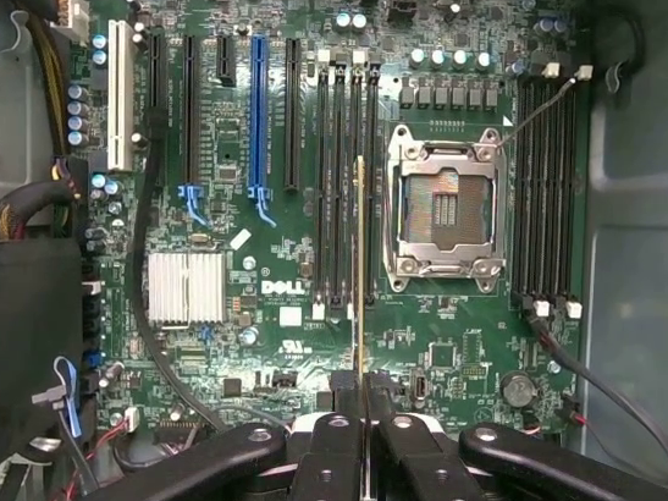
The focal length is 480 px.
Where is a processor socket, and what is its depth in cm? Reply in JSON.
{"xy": [445, 196], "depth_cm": 30.0}
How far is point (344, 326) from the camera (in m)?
0.304
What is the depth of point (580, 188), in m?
0.305
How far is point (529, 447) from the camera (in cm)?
9.6
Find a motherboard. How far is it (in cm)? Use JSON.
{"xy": [396, 93], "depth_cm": 29.8}
